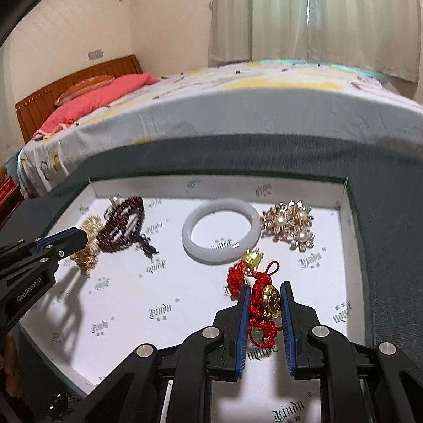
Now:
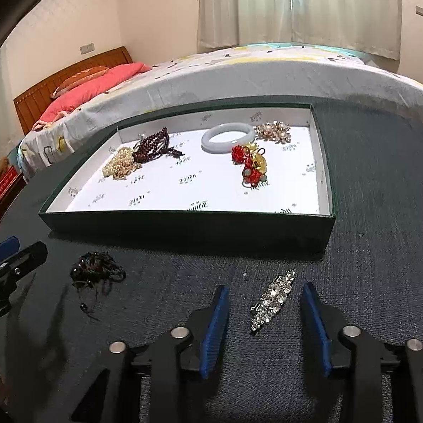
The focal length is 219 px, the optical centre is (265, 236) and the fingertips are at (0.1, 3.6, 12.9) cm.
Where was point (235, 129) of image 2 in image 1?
[233, 208]
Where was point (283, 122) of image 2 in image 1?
[302, 204]
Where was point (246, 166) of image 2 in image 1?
[252, 315]
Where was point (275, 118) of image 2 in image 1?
[291, 196]
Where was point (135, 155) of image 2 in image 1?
[101, 235]
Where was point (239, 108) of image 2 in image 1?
[240, 175]
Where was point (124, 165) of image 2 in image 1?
[86, 253]
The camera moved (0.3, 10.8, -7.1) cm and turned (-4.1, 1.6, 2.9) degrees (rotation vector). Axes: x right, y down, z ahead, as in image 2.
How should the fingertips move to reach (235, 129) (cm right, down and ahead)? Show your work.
Same point in image 1: (233, 208)
Lens distortion: too large to triangulate
Estimated depth ≈ 27.1 cm
Right of the camera ≈ -4.1 cm
Down from the camera ≈ -14.7 cm
From the fingertips = (right, down, depth) - fingertips = (-4.1, -14.7, 27.1) - (0.1, 3.6, 12.9) = (-4.2, -18.3, 14.2) cm
Is that point where the fingertips would close? no
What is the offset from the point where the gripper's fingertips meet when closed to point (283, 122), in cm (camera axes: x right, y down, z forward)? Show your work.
Same point in image 1: (302, 204)
Lens distortion: too large to triangulate
Estimated depth ≈ 27.2 cm
Right of the camera ≈ 2.4 cm
Down from the camera ≈ -15.8 cm
From the fingertips = (right, down, depth) - fingertips = (2.4, -15.8, 27.2) - (0.1, 3.6, 12.9) = (2.3, -19.4, 14.3) cm
Is that point where the fingertips would close? no
